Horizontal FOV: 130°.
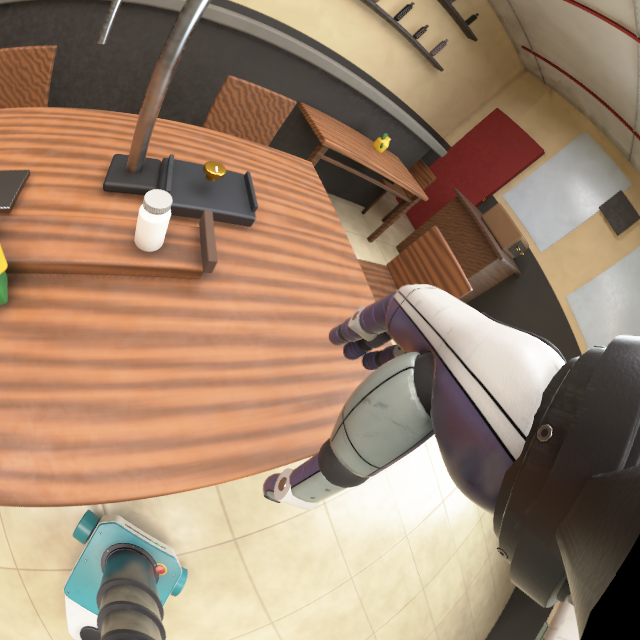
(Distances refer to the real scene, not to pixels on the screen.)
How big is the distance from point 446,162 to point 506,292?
2044 millimetres

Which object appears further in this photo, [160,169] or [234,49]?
[234,49]

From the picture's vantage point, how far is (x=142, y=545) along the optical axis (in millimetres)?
565

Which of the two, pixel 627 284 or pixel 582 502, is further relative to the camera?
pixel 627 284

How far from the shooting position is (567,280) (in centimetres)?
231.7

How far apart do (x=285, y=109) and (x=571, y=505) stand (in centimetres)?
179.8

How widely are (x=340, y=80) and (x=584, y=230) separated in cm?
300.5

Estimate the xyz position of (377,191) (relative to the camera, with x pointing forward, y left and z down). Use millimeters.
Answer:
(2941, -655, -1464)

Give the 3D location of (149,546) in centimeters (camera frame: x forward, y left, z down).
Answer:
(57.6, 54.6, 72.6)

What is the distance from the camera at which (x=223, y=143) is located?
826 mm

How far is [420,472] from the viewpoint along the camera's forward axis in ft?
5.59

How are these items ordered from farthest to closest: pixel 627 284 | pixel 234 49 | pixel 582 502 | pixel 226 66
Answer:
1. pixel 627 284
2. pixel 226 66
3. pixel 234 49
4. pixel 582 502

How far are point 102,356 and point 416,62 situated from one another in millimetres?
3861

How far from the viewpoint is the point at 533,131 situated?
234.3 cm

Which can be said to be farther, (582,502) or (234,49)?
(234,49)

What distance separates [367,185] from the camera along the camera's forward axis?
281.4cm

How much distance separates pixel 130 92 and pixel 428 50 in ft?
10.20

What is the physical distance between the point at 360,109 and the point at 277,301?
218.3cm

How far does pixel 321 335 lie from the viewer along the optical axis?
672mm

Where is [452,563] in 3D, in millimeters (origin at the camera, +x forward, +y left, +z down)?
(1428, -1025, 1884)

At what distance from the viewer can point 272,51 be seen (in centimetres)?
126.5

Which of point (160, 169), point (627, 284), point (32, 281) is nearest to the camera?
point (32, 281)

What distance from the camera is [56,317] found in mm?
328
